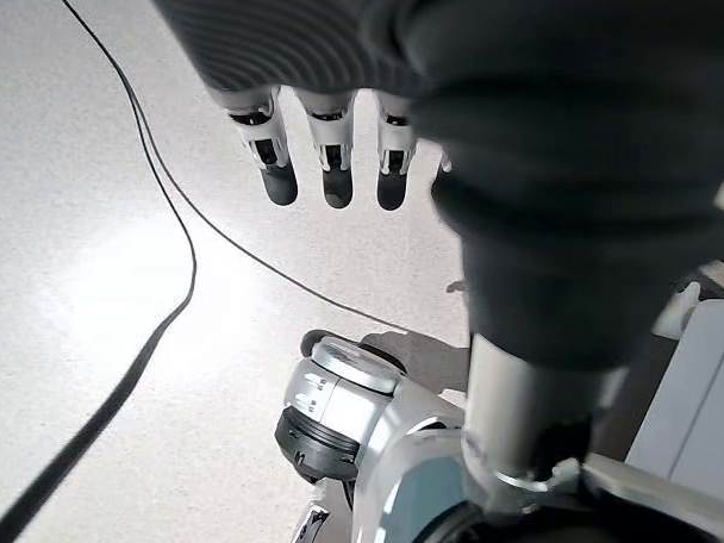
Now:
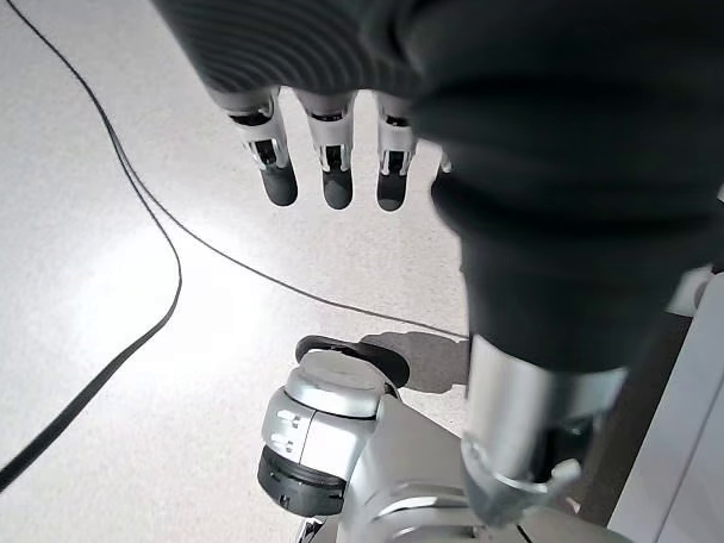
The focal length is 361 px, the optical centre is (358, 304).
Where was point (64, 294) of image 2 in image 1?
[79, 272]
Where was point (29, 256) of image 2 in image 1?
[47, 232]
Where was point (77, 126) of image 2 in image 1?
[109, 112]
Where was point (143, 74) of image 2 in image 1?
[178, 69]
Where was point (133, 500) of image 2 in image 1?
[127, 483]
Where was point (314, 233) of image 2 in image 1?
[328, 235]
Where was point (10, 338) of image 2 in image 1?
[18, 311]
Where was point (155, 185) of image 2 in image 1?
[179, 174]
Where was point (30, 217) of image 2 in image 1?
[52, 194]
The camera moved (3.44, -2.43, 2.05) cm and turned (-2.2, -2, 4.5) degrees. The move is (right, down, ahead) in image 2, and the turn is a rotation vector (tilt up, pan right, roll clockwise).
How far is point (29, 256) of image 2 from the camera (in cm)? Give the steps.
Match in image 1: (47, 232)
Lens distortion: small
With the camera's turn undone = (47, 232) rotated by (2.2, 2, -4.5) degrees = (61, 243)
Parallax in x = 61 - 29 = 32 px
Pixels from centre = 61 - 358 = -297 px
Depth = (focal length × move right - pixels from centre × move ahead) / parallax = (361 × 3.44 - (-297) × 2.05) / 32 = (1241.84 - (-608.85)) / 32 = 1850.69 / 32 = 57.8 cm
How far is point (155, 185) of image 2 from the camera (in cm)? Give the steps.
Match in image 1: (179, 174)
Lens distortion: small
With the camera's turn undone = (179, 174) rotated by (2.2, 2, -4.5) degrees = (182, 175)
Parallax in x = 182 - 155 = 27 px
Pixels from centre = 182 - 358 = -176 px
Depth = (focal length × move right - pixels from centre × move ahead) / parallax = (361 × 3.44 - (-176) × 2.05) / 27 = (1241.84 - (-360.8)) / 27 = 1602.64 / 27 = 59.4 cm
